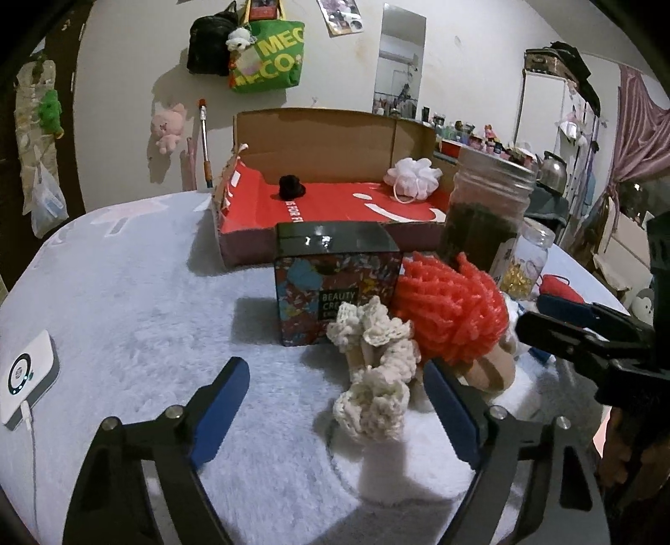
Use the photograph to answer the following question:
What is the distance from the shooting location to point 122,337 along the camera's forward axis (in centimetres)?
13.8

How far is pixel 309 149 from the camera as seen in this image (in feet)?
1.292

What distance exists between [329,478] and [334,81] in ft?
4.945

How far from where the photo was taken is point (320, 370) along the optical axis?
0.145 m

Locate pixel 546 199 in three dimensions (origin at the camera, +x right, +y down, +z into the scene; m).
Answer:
(1.221, -0.530, 1.040)

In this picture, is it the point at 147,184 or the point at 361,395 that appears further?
the point at 147,184

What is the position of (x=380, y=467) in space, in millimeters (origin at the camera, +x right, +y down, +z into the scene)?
(21, 85, 101)

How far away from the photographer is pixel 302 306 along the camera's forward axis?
141mm

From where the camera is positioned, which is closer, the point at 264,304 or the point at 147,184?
the point at 264,304

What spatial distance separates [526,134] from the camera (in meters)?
1.337

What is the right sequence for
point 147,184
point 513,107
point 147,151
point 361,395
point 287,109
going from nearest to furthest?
point 361,395, point 287,109, point 147,151, point 147,184, point 513,107

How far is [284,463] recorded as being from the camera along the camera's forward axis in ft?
0.326

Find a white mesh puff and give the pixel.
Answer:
(413,176)

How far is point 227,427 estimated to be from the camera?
8.1 centimetres

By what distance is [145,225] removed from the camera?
27.5 centimetres

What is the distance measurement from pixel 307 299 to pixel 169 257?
0.583 ft

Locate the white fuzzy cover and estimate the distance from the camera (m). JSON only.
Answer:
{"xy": [126, 327], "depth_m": 0.145}

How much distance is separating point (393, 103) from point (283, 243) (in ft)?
5.031

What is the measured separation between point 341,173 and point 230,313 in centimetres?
36.1
